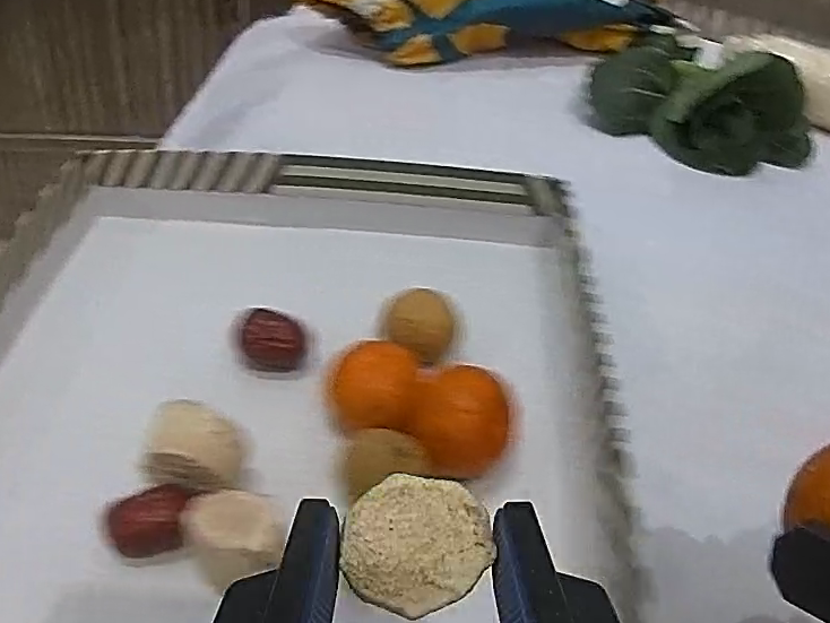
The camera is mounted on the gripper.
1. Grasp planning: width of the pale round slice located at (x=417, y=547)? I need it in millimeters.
26
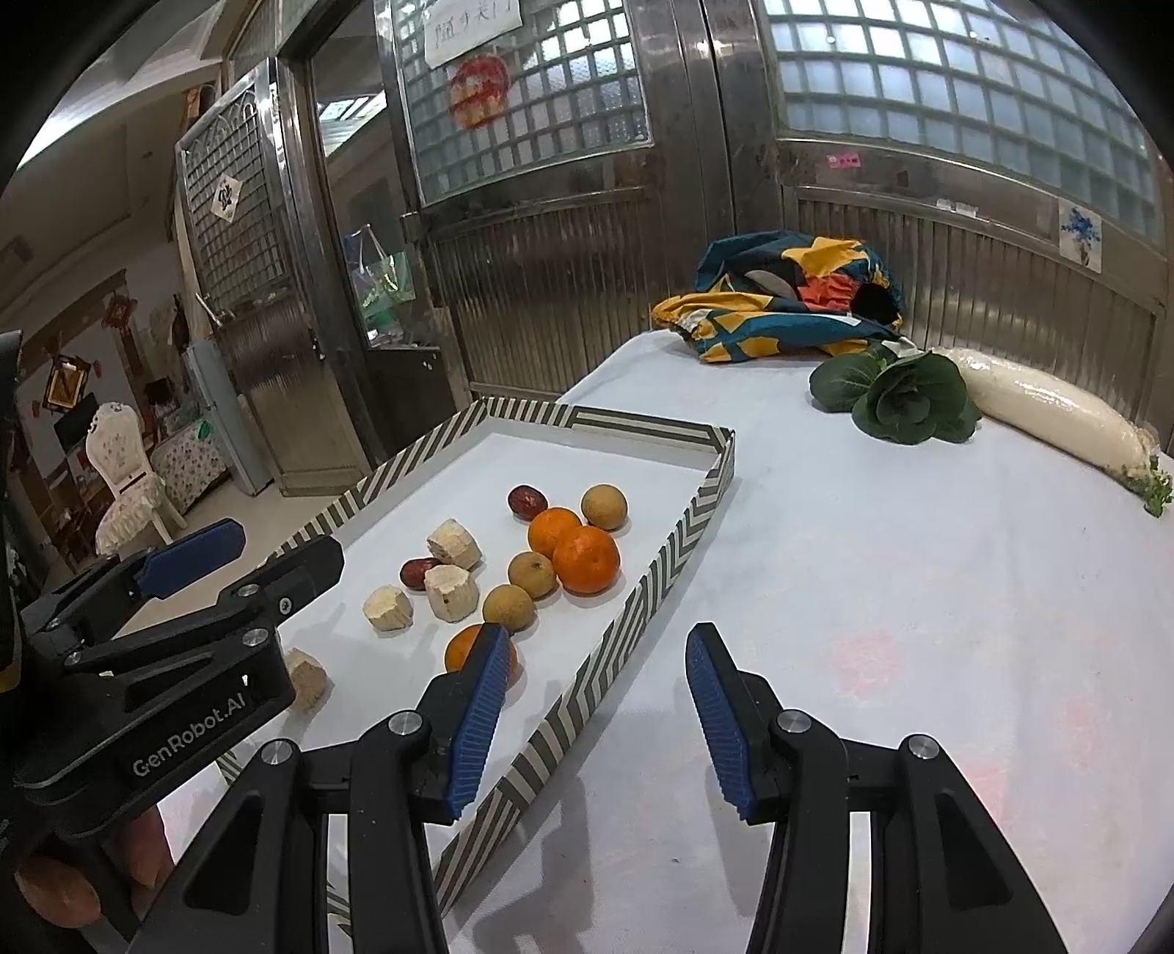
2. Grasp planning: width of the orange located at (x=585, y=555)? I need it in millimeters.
33
